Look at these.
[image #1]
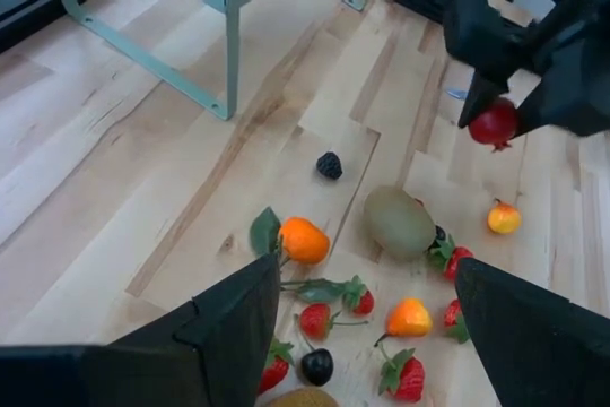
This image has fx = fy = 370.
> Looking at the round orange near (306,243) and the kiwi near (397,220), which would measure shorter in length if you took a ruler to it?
round orange
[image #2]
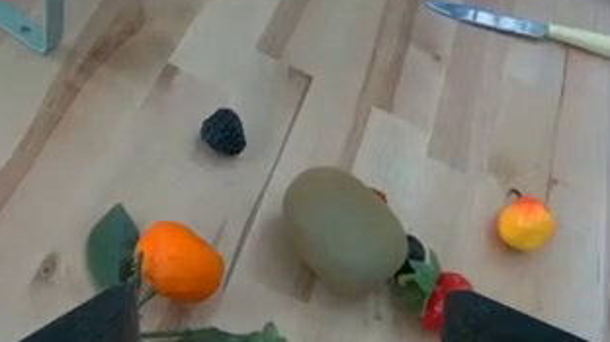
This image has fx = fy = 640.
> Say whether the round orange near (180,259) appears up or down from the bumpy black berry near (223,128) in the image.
down
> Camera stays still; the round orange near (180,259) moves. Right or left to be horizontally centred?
right
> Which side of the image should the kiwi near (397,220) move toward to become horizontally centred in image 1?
left
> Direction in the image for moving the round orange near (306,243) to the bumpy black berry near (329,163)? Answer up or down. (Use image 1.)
up
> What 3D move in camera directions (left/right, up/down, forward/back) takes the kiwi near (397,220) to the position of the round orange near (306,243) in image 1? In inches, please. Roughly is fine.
3 to the left; 1 down; 1 back
